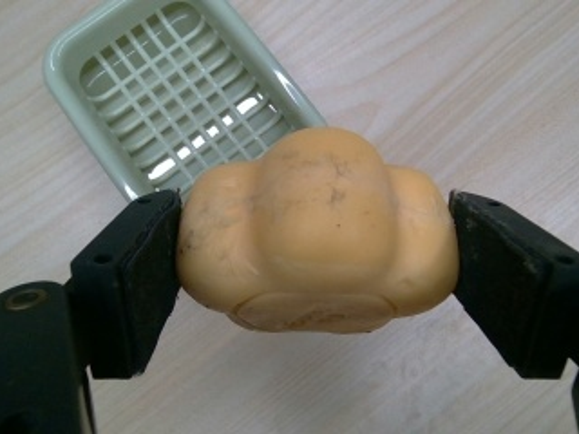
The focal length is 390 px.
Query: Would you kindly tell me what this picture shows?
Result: Black gripper jaws hold a lumpy, light orange object above a pale wood-grain surface, with a pale green slotted dish behind it.
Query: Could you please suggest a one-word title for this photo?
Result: Gripping
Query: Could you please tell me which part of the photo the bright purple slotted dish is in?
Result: It's pale green, at the upper left.
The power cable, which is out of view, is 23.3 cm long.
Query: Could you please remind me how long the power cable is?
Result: The power cable is 23.3 cm long.
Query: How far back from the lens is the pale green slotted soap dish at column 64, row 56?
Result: 17cm.
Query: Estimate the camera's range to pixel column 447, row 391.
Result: 18cm.
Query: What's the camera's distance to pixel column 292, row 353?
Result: 18cm.
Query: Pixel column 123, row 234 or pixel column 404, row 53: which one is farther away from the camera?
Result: Pixel column 404, row 53.
